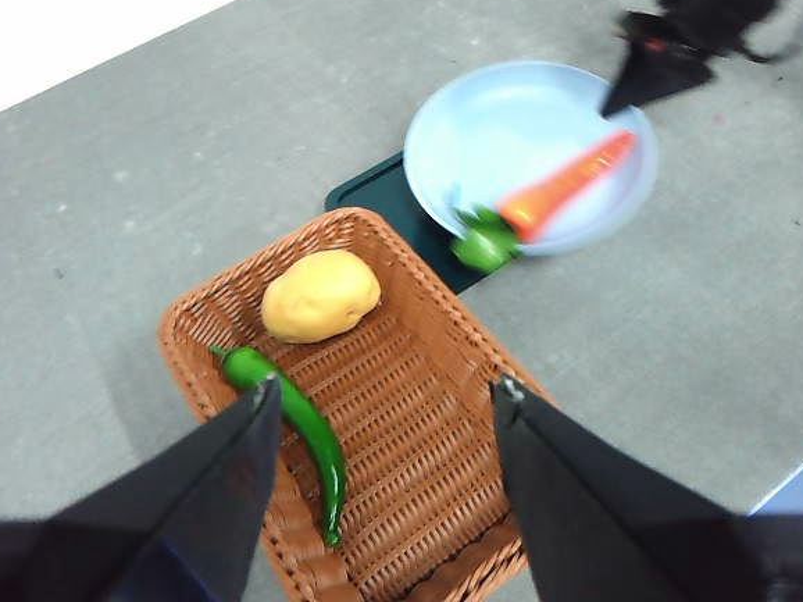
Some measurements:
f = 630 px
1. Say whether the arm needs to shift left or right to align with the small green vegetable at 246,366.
left
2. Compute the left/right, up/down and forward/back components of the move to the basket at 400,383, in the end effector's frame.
0.4 inches to the right / 7.0 inches down / 12.1 inches forward
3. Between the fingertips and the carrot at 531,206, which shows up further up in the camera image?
the carrot at 531,206
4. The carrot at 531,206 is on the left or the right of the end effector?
right
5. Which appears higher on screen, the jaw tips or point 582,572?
the jaw tips
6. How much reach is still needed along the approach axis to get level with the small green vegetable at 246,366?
11.9 inches
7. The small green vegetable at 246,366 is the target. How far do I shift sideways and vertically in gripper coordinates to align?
4.2 inches to the left / 6.3 inches down
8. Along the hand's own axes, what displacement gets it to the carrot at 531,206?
4.9 inches to the right / 2.7 inches down / 16.3 inches forward
